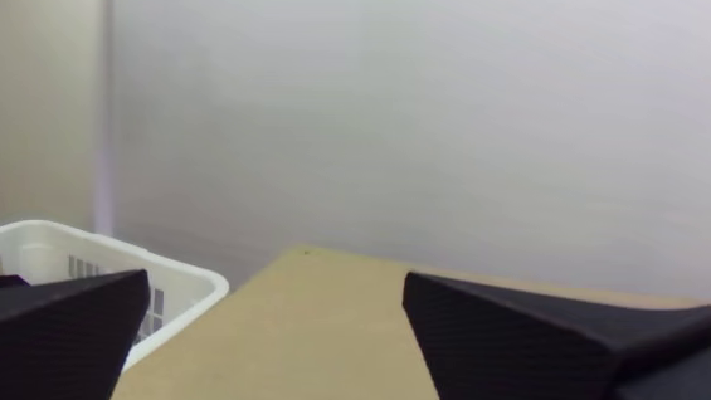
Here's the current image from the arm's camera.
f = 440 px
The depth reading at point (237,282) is 72 cm.
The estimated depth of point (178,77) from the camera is 65 cm.
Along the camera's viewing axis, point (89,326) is 7 cm out.
